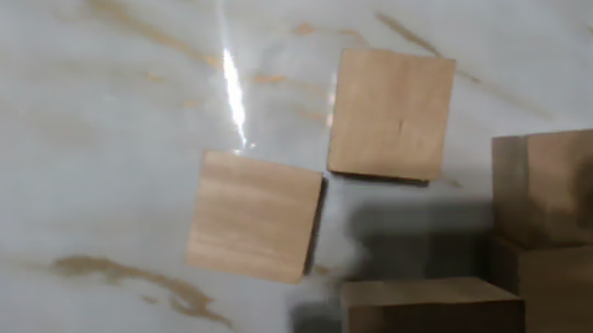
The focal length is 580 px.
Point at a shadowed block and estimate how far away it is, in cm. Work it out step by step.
Pixel: (567, 172)
Endpoints: (564, 132), (571, 245)
Span in pixels = √((571 - 564)² + (245 - 132)²) = 113 px
Real span ≈ 5.7 cm
Distance = focal length × real span / span in pixels = 580 × 5.7 / 113 = 29.3 cm
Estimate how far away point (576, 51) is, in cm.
35.0
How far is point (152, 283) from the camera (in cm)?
35.1
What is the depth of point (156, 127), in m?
0.341
